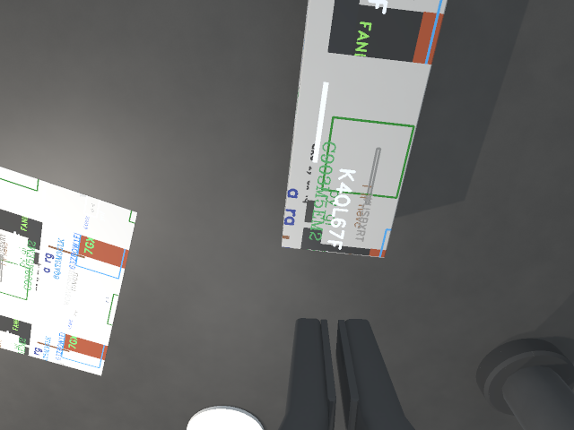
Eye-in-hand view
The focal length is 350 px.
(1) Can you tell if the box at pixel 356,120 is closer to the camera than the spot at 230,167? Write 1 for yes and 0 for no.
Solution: 1
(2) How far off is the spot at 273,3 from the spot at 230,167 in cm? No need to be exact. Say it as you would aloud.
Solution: thirteen centimetres
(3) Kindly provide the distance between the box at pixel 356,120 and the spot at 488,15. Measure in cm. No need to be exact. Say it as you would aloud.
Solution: thirteen centimetres
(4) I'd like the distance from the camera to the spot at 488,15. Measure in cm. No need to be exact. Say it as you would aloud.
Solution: twenty-five centimetres
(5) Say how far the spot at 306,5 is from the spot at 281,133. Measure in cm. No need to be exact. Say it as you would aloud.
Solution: nine centimetres
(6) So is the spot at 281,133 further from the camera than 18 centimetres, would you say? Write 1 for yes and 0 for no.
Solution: 1
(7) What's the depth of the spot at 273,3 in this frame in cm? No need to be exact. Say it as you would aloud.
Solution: twenty-five centimetres
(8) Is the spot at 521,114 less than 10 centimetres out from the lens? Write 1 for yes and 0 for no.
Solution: 0
